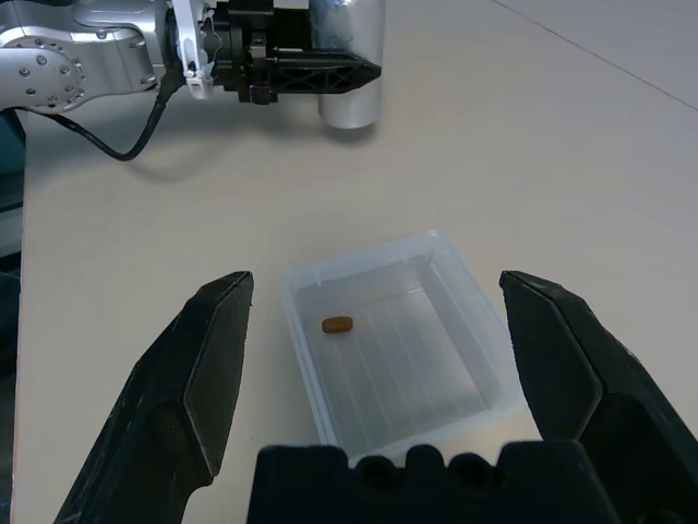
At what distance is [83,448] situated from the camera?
0.705 ft

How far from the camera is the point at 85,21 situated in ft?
0.871

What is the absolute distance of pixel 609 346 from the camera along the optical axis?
0.278 feet

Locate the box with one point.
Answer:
[398, 340]

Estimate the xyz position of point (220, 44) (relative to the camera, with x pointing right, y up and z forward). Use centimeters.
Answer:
(-7.9, 14.2, 27.7)

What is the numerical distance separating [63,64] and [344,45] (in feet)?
0.593

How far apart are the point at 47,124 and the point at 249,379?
36.1 cm

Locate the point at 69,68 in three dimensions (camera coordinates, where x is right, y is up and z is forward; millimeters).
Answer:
(-176, 124, 271)

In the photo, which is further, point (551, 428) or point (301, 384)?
point (301, 384)

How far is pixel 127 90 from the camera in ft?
0.963

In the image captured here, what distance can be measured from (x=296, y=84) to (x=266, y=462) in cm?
28.2

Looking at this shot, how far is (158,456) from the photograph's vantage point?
0.241 ft

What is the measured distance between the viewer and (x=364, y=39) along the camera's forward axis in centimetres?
28.7

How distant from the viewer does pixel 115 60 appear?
0.904 feet

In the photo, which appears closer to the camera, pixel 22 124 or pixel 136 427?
pixel 136 427

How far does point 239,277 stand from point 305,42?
9.56 inches

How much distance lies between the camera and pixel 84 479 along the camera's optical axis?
0.063 meters

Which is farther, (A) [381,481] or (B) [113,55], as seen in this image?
(B) [113,55]

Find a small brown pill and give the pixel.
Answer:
[336,323]
